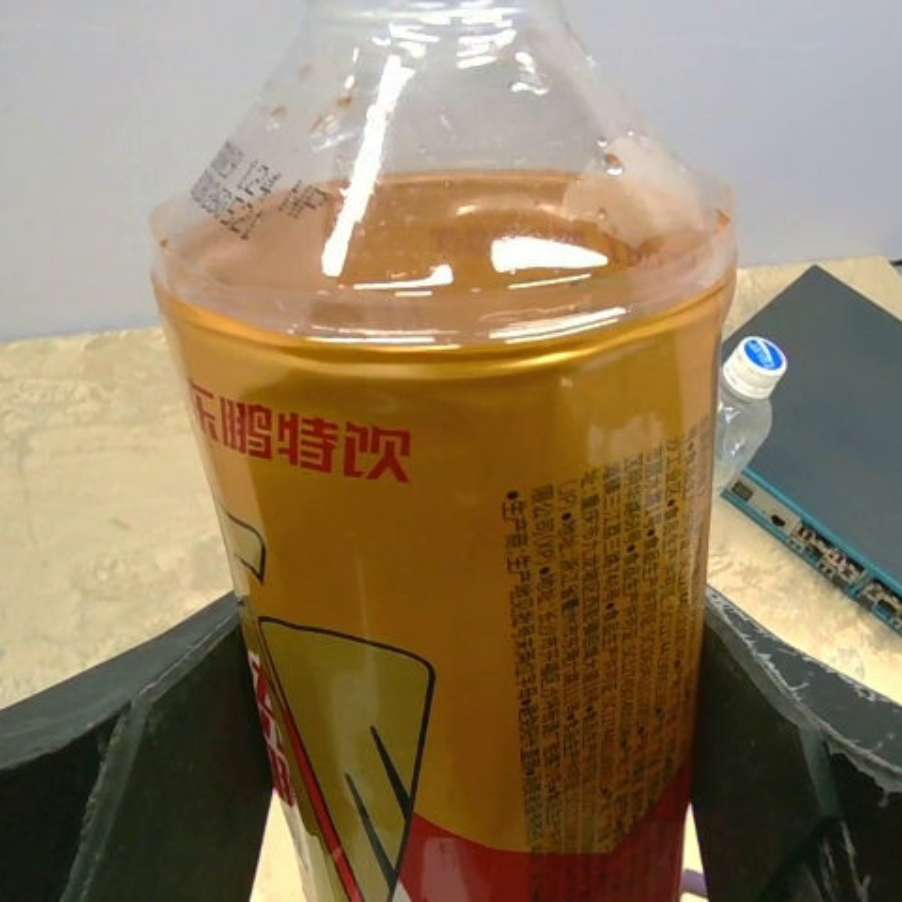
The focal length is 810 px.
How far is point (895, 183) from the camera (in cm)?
84.8
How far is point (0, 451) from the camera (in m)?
0.57
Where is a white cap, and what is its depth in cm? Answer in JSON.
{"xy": [758, 365], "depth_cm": 46.0}
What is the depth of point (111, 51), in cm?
50.0
